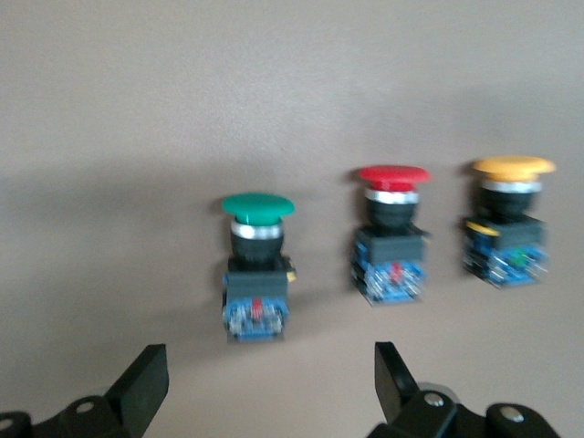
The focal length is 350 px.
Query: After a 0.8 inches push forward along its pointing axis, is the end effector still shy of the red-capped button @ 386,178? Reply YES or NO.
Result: YES.
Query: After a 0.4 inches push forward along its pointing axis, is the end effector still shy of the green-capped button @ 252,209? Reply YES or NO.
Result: YES.
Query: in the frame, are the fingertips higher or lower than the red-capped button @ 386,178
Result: Lower.
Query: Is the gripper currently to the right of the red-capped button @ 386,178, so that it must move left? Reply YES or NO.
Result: NO.
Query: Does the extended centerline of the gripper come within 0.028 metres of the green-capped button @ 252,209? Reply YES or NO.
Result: NO.
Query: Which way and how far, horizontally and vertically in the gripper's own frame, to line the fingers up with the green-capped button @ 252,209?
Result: Left: 0.4 inches and up: 2.5 inches.
